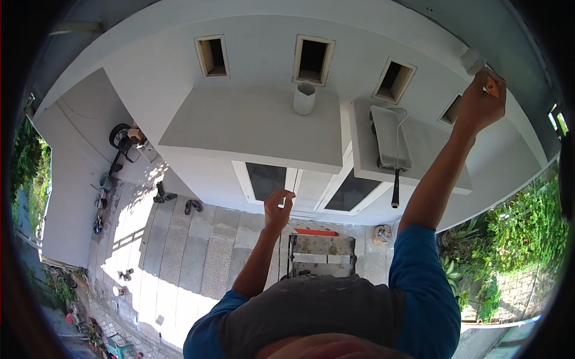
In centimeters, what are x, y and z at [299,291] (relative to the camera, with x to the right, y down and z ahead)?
(1.1, 19.1, 26.9)

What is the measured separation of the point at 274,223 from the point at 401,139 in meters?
0.61

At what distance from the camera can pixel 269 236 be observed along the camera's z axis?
0.50 meters

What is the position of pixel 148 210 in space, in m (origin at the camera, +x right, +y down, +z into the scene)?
(-2.395, 0.540, 2.332)

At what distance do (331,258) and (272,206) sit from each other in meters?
2.38

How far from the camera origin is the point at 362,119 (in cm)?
76.8

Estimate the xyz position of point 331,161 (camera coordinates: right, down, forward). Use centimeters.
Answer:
(14.4, -6.2, 67.0)

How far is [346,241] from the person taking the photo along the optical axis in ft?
2.45

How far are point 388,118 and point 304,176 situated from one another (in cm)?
93.9

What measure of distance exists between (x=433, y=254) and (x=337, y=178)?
138.1 centimetres

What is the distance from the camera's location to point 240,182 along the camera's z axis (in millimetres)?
1830

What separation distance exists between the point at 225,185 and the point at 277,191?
1.60 meters

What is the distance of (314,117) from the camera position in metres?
0.74

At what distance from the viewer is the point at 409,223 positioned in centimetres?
33.6

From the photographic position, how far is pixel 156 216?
2.35 meters

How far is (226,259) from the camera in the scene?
7.606 ft

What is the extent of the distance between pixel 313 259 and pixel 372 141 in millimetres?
2165

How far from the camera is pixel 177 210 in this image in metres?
2.46
